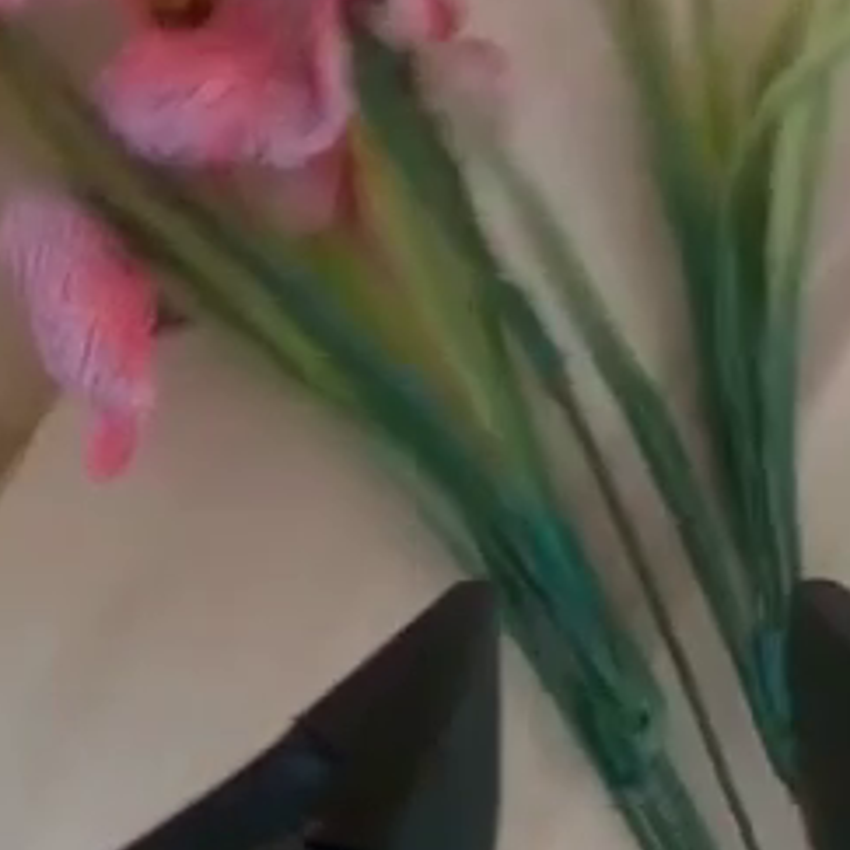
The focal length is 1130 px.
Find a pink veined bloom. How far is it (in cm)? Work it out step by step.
Position in the image: (82, 281)
Edge pixels: (36, 349), (156, 299)
Apparent size = √((156 - 36)² + (349 - 299)²) = 130 px
Physical size ≈ 1.4 cm
Depth = focal length · physical size / apparent size = 1130 · 1.4 / 130 = 12.2 cm
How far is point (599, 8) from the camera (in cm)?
15.7
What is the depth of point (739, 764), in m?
0.177
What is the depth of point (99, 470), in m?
0.146
